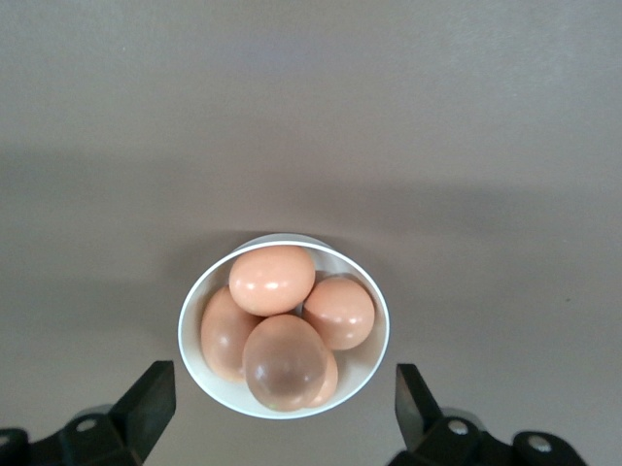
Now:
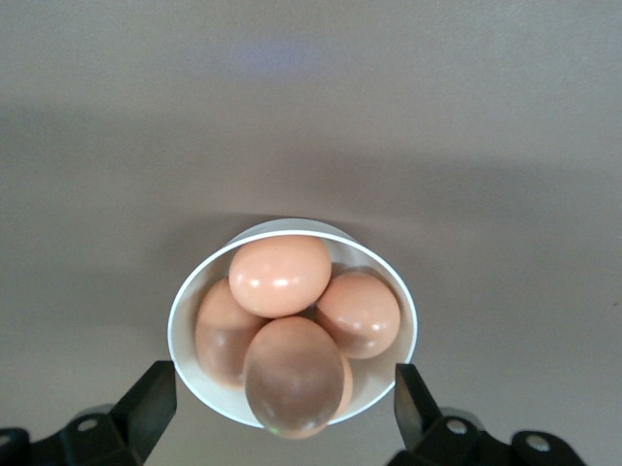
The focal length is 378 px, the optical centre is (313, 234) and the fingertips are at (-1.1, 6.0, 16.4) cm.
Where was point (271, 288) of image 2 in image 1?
[264, 291]
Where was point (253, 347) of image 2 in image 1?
[250, 340]
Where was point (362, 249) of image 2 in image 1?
[341, 256]
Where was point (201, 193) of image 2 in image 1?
[204, 214]
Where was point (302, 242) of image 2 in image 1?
[290, 251]
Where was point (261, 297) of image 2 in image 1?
[256, 298]
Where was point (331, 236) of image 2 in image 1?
[315, 246]
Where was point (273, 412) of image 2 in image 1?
[269, 391]
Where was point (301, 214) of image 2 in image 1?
[289, 229]
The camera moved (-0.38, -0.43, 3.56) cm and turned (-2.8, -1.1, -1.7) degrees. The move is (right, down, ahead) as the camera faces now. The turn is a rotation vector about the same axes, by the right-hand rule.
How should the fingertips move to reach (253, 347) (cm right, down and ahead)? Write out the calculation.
In image 1: (250, 340)
Lens distortion: small
Without the rotation = (250, 340) rotated by (2.8, 1.1, 1.7) degrees = (255, 318)
Disparity in y = 318 - 347 = -29 px
Pixels from centre = 318 - 234 = 84 px
Depth = (focal length * move down - pixels from centre * move ahead) / disparity = (378 * (-0.43) - 84 * 3.56) / (-29) = (-162.54 - 299.04) / (-29) = -461.58 / (-29) = 15.9 cm
Right of the camera = (x - centre x) * depth / focal length = (253 - 313) * 15.9 / 378 = -2.5 cm
Down from the camera = (y - centre y) * depth / focal length = (347 - 234) * 15.9 / 378 = 4.8 cm
From the fingertips = (right, down, depth) - fingertips = (-2.5, 4.8, 15.9) - (-1.1, 6.0, 16.4) = (-1.4, -1.2, -0.5) cm
Between the fingers? maybe
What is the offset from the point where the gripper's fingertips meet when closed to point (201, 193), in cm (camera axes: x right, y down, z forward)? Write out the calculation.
In image 1: (204, 214)
Lens distortion: small
Without the rotation = (204, 214) rotated by (2.8, 1.1, 1.7) degrees = (212, 192)
Disparity in x = 212 - 201 = 11 px
Pixels from centre = 212 - 313 = -101 px
Depth = (focal length * move right - pixels from centre * move ahead) / disparity = (378 * (-0.38) - (-101) * 3.56) / 11 = (-143.64 - (-359.56)) / 11 = 215.92 / 11 = 19.6 cm
Right of the camera = (x - centre x) * depth / focal length = (201 - 313) * 19.6 / 378 = -5.8 cm
Down from the camera = (y - centre y) * depth / focal length = (193 - 234) * 19.6 / 378 = -2.1 cm
From the fingertips = (right, down, depth) - fingertips = (-5.8, -2.1, 19.6) - (-1.1, 6.0, 16.4) = (-4.7, -8.1, 3.2) cm
Between the fingers? no
